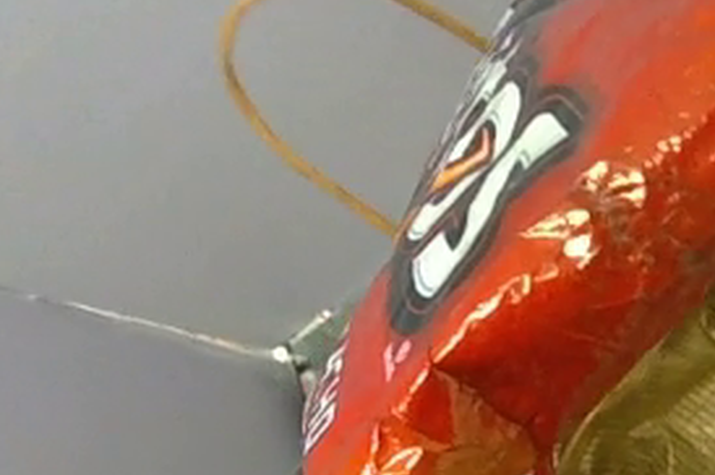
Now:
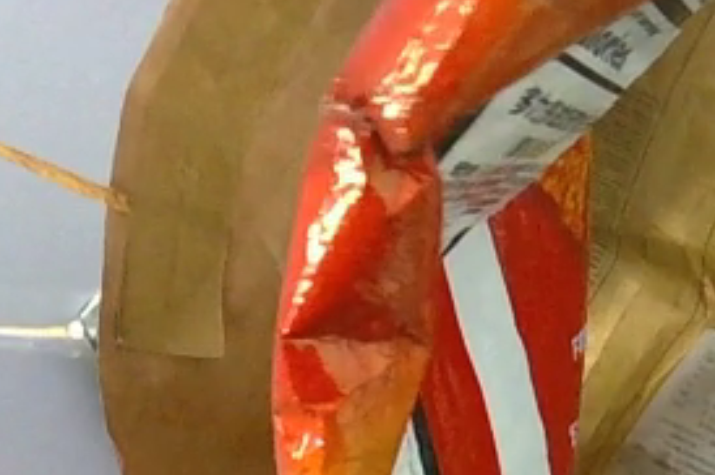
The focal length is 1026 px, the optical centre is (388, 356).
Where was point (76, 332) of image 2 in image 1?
[281, 356]
